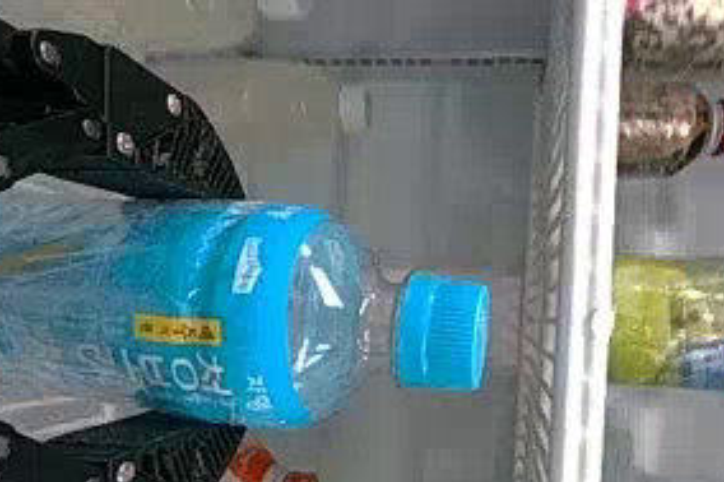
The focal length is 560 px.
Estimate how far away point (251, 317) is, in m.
0.14
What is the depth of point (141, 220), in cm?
15.8
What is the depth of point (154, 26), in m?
0.25
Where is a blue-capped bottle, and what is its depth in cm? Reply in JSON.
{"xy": [212, 309], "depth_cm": 14.1}
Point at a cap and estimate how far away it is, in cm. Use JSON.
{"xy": [444, 302], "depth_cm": 15.5}
